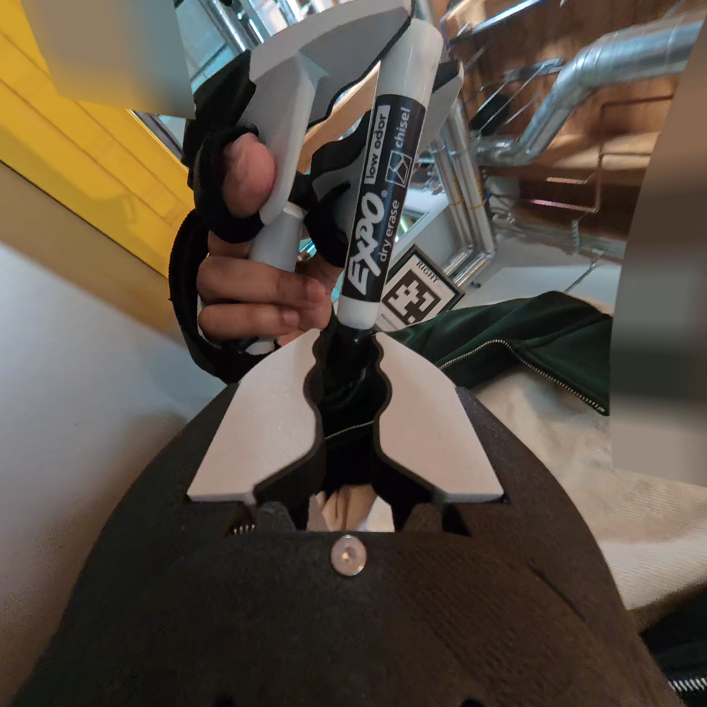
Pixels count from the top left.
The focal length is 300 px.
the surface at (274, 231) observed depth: 14.4 cm
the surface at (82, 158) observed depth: 25.5 cm
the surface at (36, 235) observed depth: 20.2 cm
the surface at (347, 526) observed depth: 29.5 cm
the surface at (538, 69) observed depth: 237.2 cm
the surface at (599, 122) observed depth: 226.2 cm
